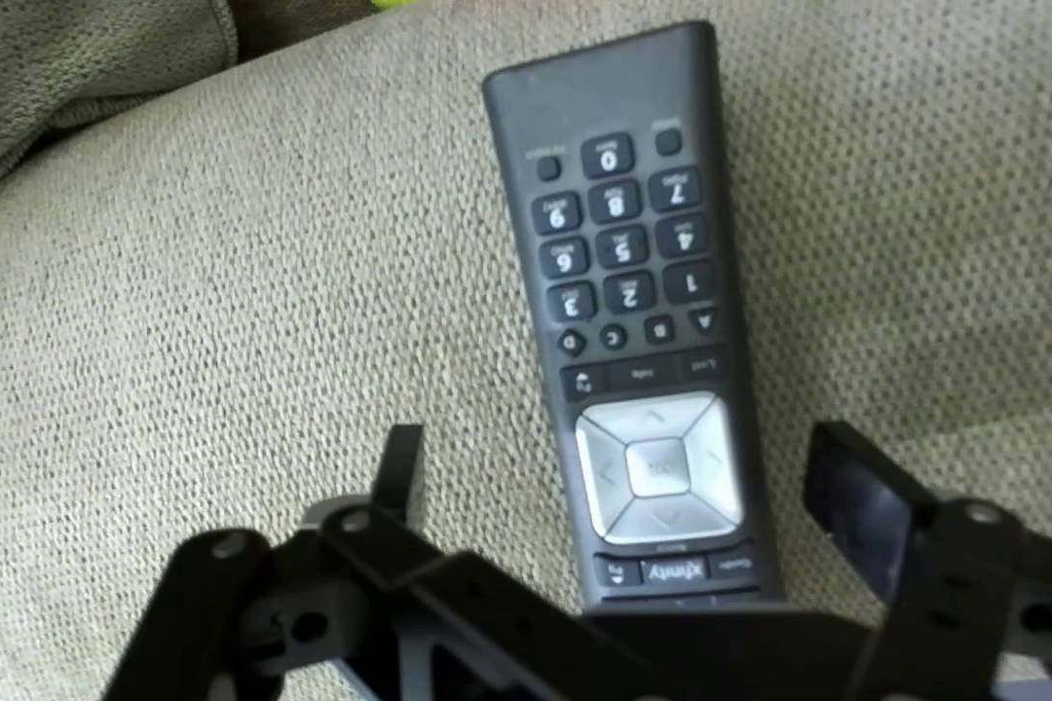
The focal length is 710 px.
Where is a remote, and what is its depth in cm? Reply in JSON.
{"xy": [603, 110], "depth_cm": 15.1}
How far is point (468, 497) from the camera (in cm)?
19.6
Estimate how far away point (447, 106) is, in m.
0.21
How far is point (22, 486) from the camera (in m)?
0.23
